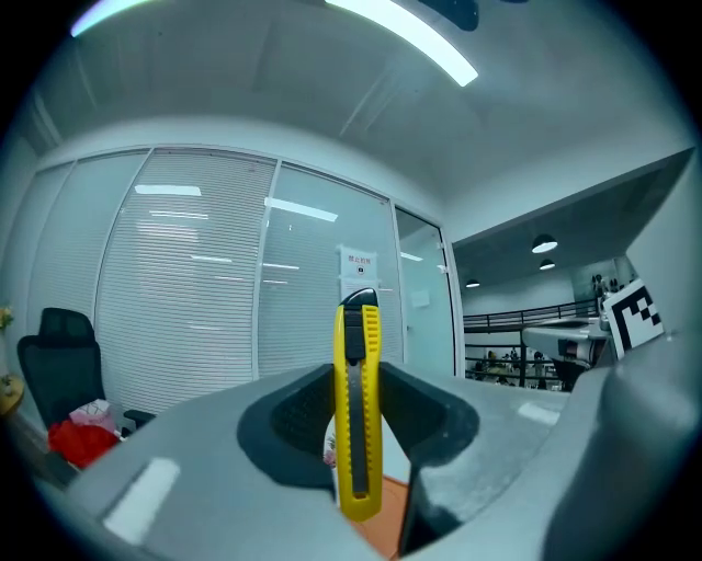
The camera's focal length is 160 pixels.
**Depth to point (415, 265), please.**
171.4 cm

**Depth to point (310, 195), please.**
110.4 cm

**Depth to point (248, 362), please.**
73.5 cm

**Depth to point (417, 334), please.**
209.8 cm

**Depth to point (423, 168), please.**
203.7 cm

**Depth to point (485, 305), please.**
487.1 cm

